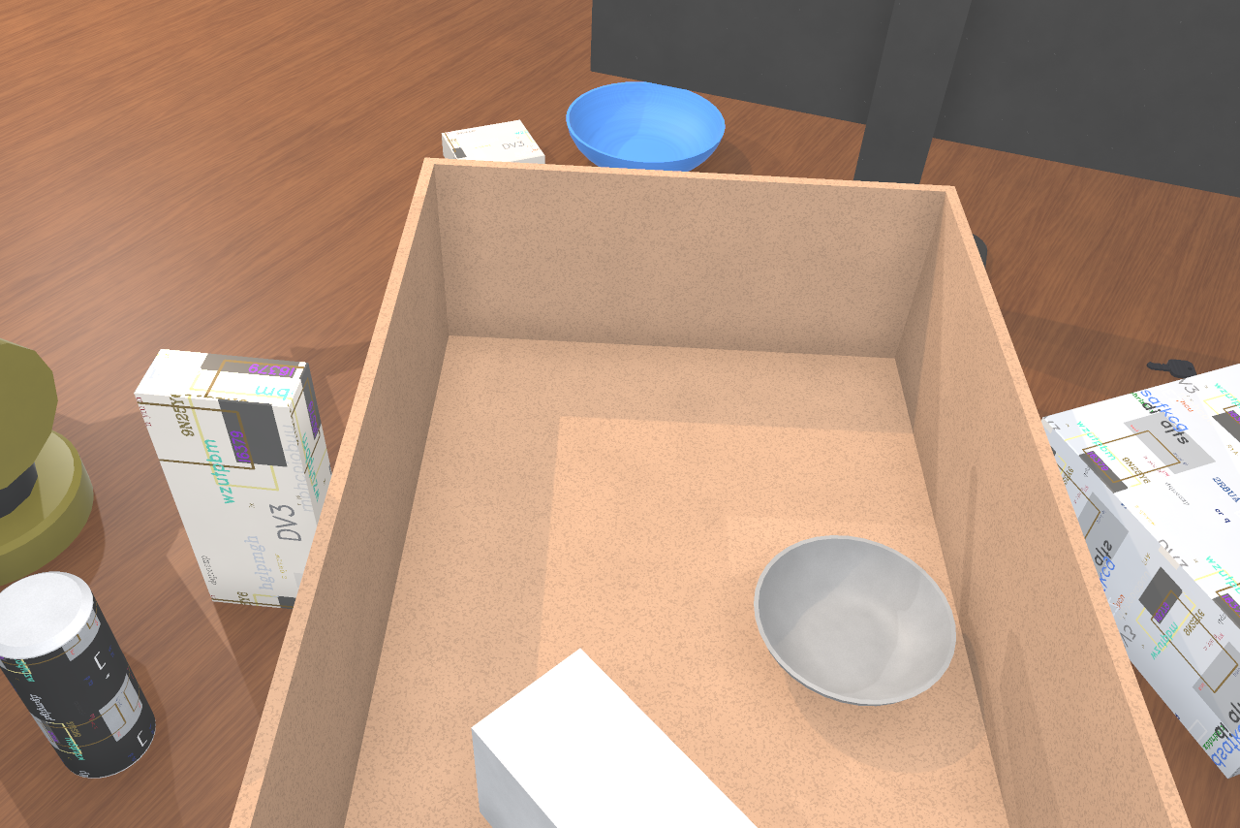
pixel [542, 823] z-depth (centimeters)	52.2
the can seen at [73, 674] camera range (centimeters)	54.6
Euclidean distance the can seen at [73, 674] to the bowl seen at [644, 126] (centimeters)	82.0
the key seen at [1175, 367] distance to camera (centimeters)	92.1
